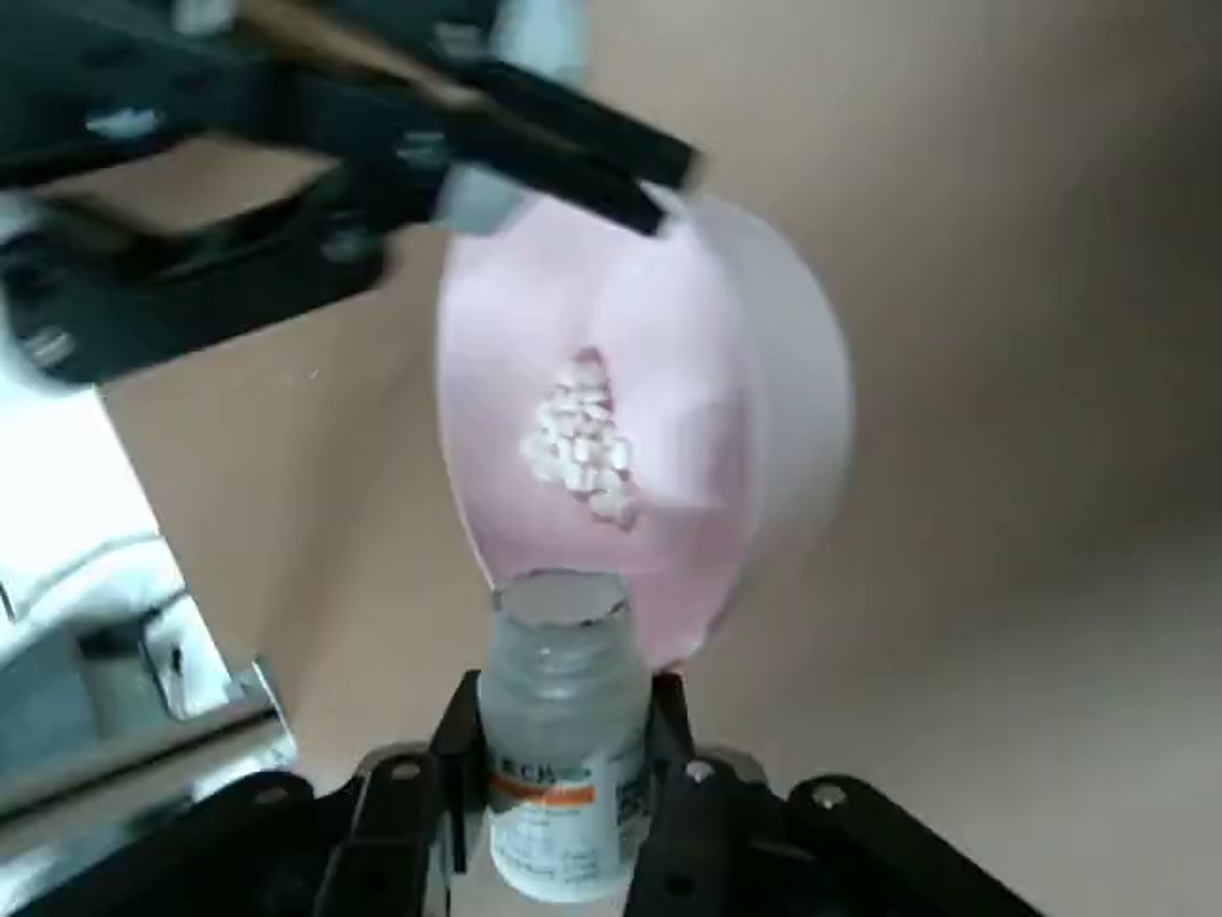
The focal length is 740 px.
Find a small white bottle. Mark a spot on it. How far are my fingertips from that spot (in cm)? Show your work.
Where the fingertips would meet: pixel (575, 709), depth ≈ 15.6 cm
Small white bottle: pixel (566, 677), depth ≈ 12.2 cm
Forward = object depth − fingertip depth = 12.2 − 15.6 = -3.4 cm
Right of the fingertips ≈ 0.0 cm
Down from the fingertips ≈ -1.6 cm
Distance = √(forward² + right² + down²) = √((-3.4)² + 0.0² + (-1.6)²) = 3.8 cm
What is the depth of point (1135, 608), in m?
0.345
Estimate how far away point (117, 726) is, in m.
0.542
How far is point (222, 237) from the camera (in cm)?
12.5
